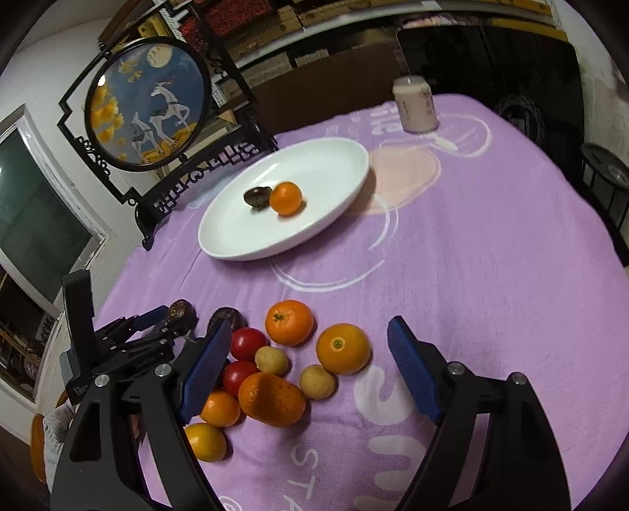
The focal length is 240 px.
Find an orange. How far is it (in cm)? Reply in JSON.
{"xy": [344, 348], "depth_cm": 13.9}
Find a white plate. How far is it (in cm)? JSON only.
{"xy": [330, 169], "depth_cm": 33.7}
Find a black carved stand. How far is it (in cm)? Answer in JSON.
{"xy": [250, 139], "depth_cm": 47.3}
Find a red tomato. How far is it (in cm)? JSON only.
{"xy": [239, 370], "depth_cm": 16.2}
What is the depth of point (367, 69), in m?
0.779
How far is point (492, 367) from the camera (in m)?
0.111
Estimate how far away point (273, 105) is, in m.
1.009
